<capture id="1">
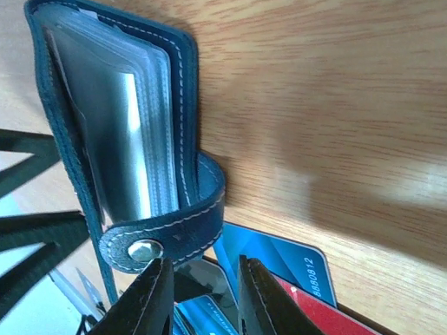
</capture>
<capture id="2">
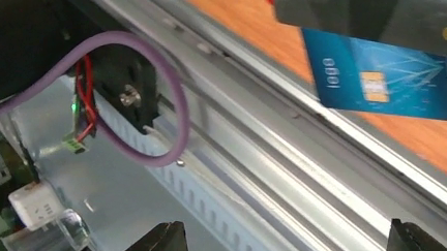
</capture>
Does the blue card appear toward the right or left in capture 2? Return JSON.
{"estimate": "right"}
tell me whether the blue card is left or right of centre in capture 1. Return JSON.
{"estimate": "right"}
